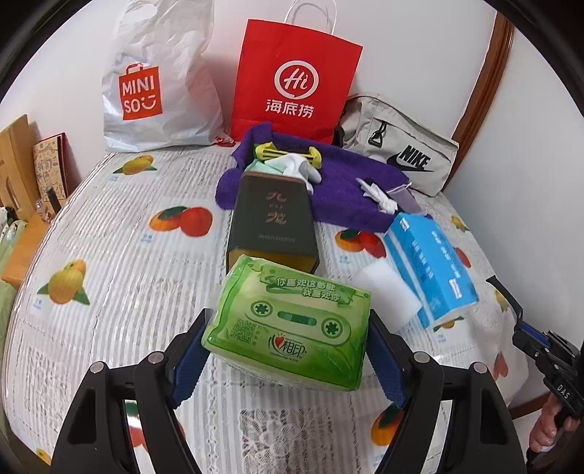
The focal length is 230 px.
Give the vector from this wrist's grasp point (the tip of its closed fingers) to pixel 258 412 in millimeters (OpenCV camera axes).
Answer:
(-24, 96, 19)

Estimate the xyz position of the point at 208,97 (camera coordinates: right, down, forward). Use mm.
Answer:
(-146, -285, 317)

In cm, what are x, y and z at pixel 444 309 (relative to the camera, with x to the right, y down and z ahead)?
(17.9, 6.4, 20.7)

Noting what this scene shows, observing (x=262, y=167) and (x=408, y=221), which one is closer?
(x=408, y=221)

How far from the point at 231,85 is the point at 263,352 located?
1.800 feet

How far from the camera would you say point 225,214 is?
283mm

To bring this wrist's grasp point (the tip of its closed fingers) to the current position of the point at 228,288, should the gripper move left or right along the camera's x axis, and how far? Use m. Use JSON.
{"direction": "left", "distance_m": 0.028}

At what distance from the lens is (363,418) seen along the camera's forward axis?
158 millimetres

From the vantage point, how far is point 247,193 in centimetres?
22.2

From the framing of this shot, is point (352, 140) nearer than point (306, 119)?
No

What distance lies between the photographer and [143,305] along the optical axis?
7.14 inches

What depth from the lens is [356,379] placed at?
83 millimetres

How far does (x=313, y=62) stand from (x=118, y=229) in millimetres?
434

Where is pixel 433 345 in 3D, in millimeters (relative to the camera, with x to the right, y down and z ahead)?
(184, 117, 222)

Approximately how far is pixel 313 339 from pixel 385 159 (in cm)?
49.4

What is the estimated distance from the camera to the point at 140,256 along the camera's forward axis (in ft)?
0.697

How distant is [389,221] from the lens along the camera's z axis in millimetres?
319

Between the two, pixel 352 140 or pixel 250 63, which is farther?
pixel 352 140

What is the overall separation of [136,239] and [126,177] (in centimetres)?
15.4

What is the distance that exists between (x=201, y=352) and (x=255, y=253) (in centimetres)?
10.4

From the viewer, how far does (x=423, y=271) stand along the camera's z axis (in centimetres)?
24.3

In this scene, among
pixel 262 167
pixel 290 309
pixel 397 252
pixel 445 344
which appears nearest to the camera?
pixel 290 309

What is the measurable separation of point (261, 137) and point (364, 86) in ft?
1.098

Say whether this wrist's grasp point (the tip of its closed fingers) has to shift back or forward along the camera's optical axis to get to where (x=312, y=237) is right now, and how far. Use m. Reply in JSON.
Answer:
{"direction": "forward", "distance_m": 0.072}

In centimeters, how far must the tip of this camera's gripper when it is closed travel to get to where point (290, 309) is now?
3.3

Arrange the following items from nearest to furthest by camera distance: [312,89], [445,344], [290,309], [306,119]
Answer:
[290,309] < [445,344] < [312,89] < [306,119]

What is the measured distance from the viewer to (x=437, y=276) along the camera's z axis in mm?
222
